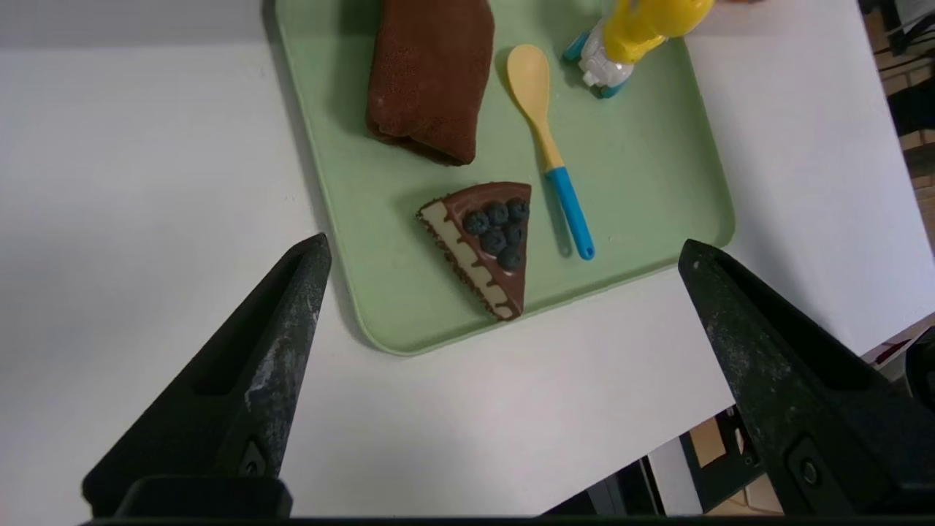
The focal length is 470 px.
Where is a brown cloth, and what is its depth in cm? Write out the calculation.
Location: (433, 50)
Opposite edges: (372, 67), (485, 85)
Apparent size = sqrt((485 - 372)^2 + (85 - 67)^2) = 114 px
True size: about 7.7 cm
Depth = focal length * true size / apparent size = 470 * 7.7 / 114 = 31.7 cm
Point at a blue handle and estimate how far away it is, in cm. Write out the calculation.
Location: (556, 176)
Opposite edges: (554, 168), (592, 258)
Apparent size = sqrt((592 - 554)^2 + (258 - 168)^2) = 98 px
True size: about 7.6 cm
Depth = focal length * true size / apparent size = 470 * 7.6 / 98 = 36.4 cm
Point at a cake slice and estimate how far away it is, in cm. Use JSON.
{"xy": [475, 220], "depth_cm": 29.3}
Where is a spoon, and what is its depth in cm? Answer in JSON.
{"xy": [527, 66], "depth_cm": 38.0}
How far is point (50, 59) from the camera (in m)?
0.26
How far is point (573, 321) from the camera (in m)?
0.38
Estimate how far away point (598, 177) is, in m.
0.41
